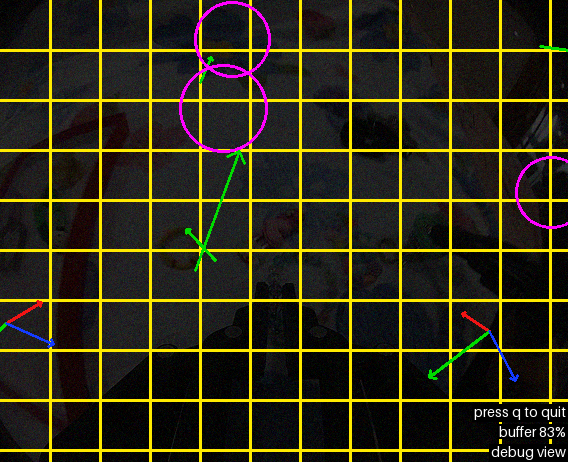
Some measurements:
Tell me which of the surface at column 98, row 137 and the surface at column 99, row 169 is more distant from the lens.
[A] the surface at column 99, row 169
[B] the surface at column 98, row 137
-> B
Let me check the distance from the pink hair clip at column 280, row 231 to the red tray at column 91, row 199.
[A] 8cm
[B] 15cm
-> B
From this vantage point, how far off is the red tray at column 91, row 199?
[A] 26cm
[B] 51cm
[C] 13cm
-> C
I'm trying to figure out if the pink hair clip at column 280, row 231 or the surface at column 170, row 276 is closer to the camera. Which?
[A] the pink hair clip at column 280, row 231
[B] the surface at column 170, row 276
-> B
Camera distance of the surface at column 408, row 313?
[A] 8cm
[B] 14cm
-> B
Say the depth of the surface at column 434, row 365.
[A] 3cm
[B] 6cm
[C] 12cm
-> C
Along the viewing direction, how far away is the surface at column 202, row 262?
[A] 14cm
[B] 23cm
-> A
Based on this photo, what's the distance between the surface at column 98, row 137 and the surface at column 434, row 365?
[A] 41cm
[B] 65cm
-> A
